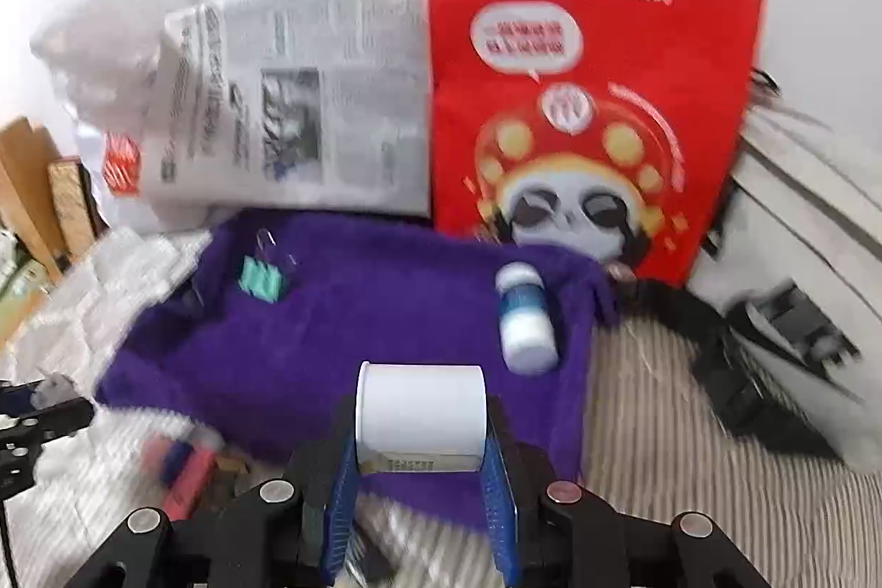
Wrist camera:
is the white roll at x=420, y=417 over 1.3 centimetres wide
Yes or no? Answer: yes
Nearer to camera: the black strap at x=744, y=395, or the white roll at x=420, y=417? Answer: white roll
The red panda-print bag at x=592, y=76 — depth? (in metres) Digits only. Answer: 0.255
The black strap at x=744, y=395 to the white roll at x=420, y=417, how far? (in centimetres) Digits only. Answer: 26.7
